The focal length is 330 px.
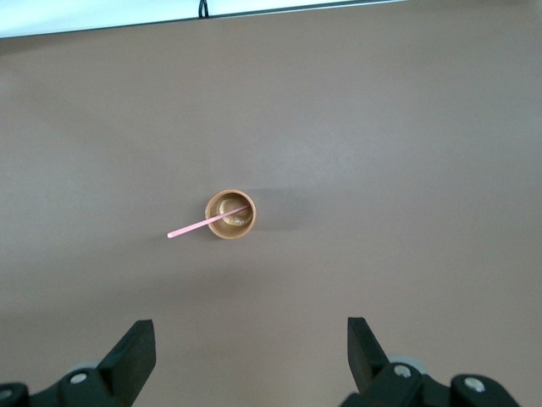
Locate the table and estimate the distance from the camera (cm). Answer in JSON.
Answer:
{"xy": [251, 343], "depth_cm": 66.6}

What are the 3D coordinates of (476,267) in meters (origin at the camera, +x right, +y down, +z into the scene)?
(0.411, 0.127, 0.658)

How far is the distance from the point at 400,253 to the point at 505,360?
318mm

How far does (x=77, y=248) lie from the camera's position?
0.650 meters

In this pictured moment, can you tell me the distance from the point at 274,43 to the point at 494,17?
42.5cm

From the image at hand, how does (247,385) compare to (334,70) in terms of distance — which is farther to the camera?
(247,385)

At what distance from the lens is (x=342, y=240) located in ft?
2.141

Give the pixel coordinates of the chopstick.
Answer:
(190, 228)

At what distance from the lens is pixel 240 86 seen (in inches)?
24.85

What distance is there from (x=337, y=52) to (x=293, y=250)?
39.3cm

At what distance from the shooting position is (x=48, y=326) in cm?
66.0

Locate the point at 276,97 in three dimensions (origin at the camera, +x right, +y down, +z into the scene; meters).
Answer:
(0.006, -0.208, 0.633)

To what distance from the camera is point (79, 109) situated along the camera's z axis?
63.3 cm

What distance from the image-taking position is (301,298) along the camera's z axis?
660 mm

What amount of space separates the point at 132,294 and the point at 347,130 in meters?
0.539

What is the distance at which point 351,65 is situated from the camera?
24.80 inches

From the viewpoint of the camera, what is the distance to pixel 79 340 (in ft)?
2.175
